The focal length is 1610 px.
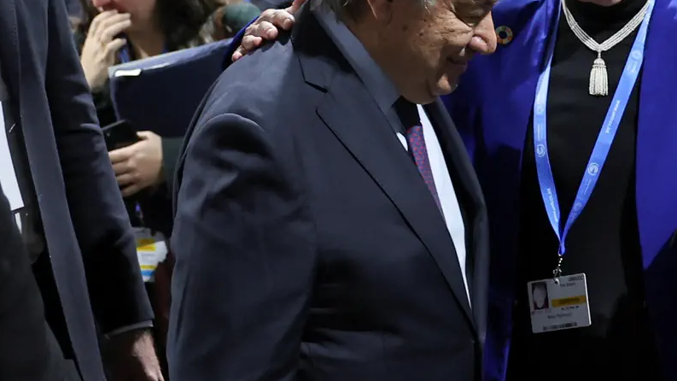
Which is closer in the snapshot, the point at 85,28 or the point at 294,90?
the point at 294,90

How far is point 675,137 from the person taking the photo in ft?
8.14

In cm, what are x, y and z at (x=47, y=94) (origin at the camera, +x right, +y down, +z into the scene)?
(-48, -16, 276)

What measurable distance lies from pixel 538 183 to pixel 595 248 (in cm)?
14

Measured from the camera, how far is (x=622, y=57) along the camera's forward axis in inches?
101

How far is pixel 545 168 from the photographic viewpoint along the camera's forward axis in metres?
2.51

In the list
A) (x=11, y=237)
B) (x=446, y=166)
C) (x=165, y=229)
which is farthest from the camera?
(x=165, y=229)

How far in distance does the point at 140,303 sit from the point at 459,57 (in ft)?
3.13

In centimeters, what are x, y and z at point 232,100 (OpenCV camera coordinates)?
(-13, -11, 205)

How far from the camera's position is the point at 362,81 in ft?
6.93

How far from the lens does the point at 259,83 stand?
6.81 feet

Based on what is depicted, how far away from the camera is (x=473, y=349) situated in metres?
2.14

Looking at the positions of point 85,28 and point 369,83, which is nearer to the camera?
point 369,83

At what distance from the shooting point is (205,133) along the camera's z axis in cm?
204

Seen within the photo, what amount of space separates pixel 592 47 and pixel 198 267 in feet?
2.85

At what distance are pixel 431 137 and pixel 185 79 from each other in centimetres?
126

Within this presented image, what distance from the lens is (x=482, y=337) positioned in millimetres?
2167

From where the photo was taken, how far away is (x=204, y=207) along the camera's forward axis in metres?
2.01

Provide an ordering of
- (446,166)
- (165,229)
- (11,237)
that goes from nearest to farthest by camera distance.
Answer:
(11,237) → (446,166) → (165,229)

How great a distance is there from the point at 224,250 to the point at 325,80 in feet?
0.86

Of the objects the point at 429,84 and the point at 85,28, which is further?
the point at 85,28

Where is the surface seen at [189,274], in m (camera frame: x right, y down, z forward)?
(-0.18, 0.10, 2.04)

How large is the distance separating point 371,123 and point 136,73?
57.8 inches
